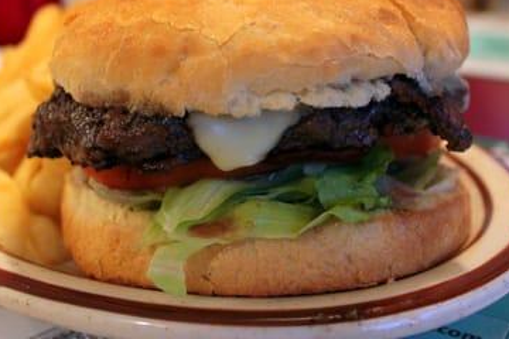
**In the real world, how long is the beef patty?**
12.7 cm

**Estimate how far from the lens the sesame-free golden bun @ (258, 31) is.**
30.9 cm

**Work out how long the tomato slice @ (211, 171) is.**
10.6 cm

